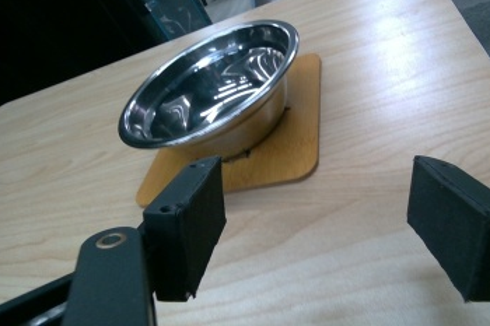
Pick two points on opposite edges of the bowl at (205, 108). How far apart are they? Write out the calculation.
True size ≈ 10.8 cm
Edge pixels: (127, 144), (291, 62)
Size in pixels = sqrt((291 - 127)^2 + (144 - 62)^2) = 183 px
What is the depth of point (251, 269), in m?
0.153
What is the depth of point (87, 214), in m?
0.240
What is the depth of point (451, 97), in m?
0.179
